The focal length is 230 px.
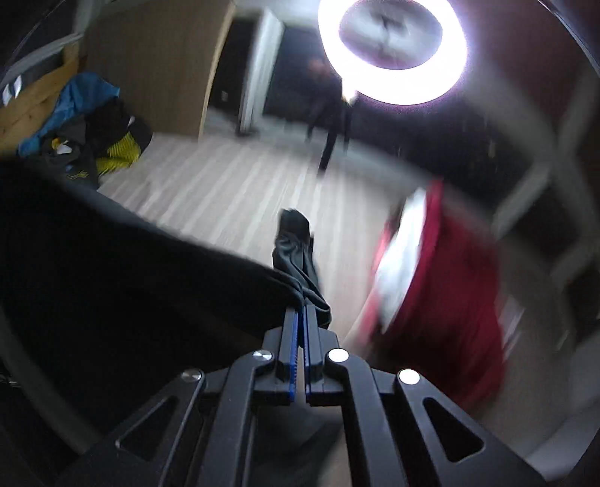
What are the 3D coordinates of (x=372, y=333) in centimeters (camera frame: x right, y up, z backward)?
(10.1, -11.7, -29.3)

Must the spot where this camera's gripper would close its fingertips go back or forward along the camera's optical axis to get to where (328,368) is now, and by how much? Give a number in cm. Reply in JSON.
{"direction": "back", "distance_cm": 5.7}

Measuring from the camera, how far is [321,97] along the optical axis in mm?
515

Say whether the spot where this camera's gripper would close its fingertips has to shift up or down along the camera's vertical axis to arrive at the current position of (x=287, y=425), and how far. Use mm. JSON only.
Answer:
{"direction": "down", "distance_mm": 154}

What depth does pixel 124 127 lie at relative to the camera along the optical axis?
0.386 meters

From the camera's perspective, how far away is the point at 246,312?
0.141 meters

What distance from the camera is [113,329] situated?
19.9 cm

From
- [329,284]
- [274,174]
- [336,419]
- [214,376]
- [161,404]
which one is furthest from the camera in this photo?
[274,174]

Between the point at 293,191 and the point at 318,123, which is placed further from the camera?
the point at 318,123

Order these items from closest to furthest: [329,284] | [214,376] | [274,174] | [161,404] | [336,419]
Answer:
1. [161,404]
2. [214,376]
3. [336,419]
4. [329,284]
5. [274,174]

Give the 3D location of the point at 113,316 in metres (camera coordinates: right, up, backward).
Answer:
(-0.230, -0.083, -0.207)

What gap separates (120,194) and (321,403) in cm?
44.6

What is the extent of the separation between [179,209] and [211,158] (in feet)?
0.529

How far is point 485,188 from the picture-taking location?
0.606 metres

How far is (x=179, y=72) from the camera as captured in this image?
38.6 cm

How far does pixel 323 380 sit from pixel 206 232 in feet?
0.991

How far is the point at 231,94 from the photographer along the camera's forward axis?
0.532 meters

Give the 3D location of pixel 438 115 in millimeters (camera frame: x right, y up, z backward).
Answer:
(390, 376, -480)

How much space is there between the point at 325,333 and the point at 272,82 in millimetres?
632

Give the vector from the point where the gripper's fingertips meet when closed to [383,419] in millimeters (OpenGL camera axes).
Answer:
(21, -8, 84)

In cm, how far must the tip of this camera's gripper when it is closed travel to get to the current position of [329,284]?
20.1

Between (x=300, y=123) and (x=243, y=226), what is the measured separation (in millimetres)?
410

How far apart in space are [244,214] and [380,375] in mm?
334

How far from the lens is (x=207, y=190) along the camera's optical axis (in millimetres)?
376

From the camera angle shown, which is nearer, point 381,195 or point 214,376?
point 214,376

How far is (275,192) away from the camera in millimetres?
414
